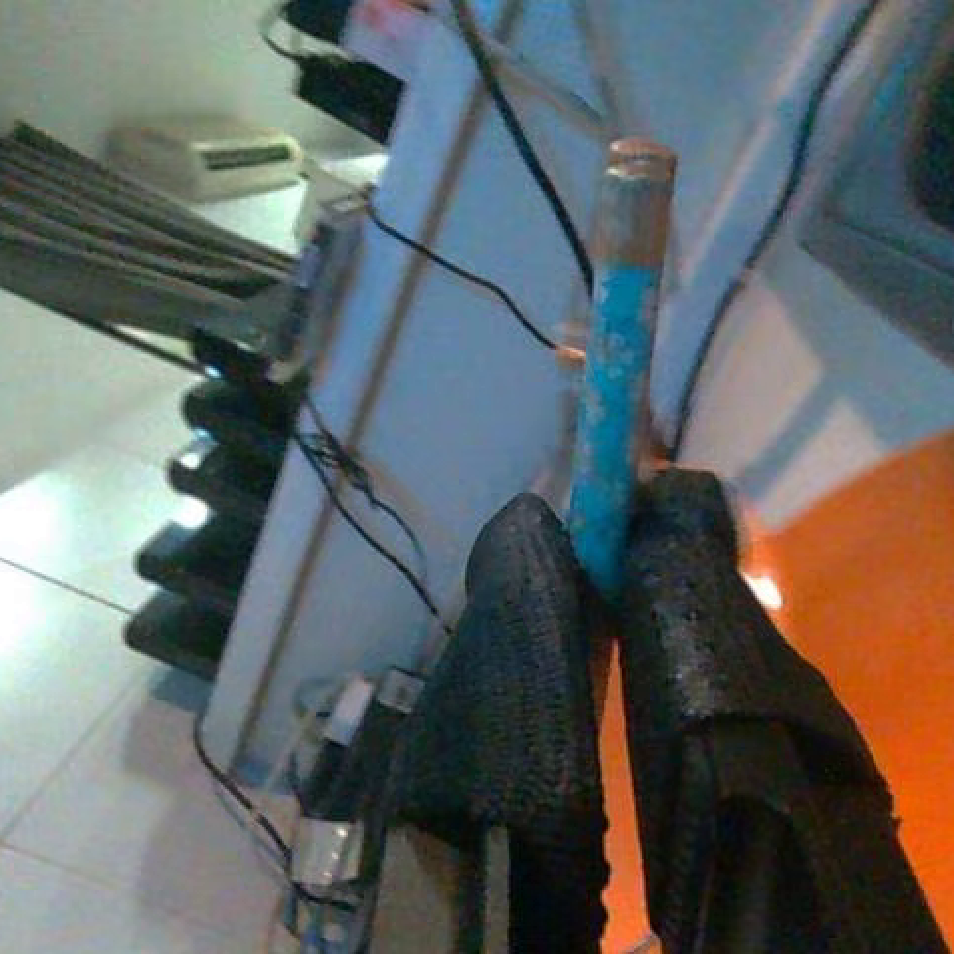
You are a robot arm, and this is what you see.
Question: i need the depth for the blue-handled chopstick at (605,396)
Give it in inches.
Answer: Its depth is about 3.4 in.

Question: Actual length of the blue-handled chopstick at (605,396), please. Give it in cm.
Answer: About 4.8 cm, I think.

